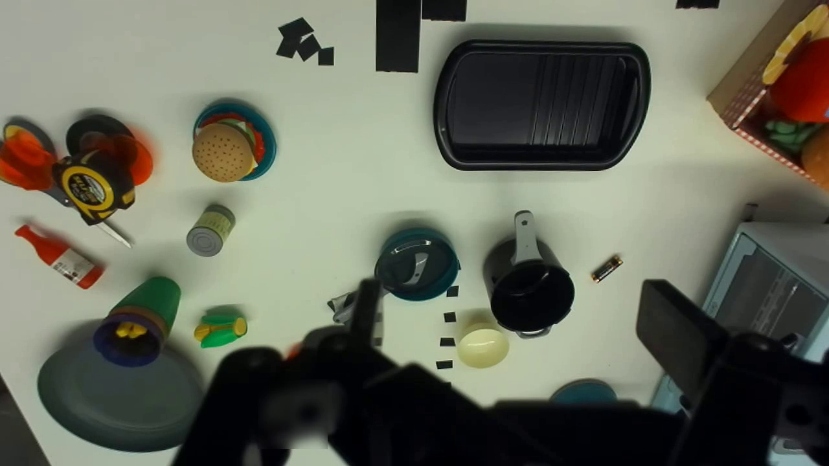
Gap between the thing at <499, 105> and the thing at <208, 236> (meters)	0.285
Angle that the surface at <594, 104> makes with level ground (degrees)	1
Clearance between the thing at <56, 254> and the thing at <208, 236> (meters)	0.175
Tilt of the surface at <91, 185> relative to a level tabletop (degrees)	8
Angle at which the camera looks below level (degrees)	60
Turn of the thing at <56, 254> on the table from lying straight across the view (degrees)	50
